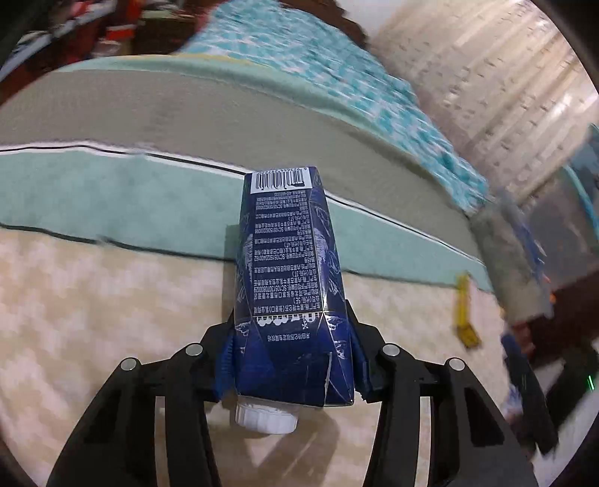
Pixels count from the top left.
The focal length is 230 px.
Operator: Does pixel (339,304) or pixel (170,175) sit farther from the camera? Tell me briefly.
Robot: Farther: pixel (170,175)
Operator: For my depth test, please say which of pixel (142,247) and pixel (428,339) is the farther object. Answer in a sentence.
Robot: The farther one is pixel (428,339).
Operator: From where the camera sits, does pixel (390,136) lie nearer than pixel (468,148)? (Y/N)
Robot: Y
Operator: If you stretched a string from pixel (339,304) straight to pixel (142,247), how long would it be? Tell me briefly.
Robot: 0.117 m or so.
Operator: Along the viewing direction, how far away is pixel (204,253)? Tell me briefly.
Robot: Estimated at 0.138 m.
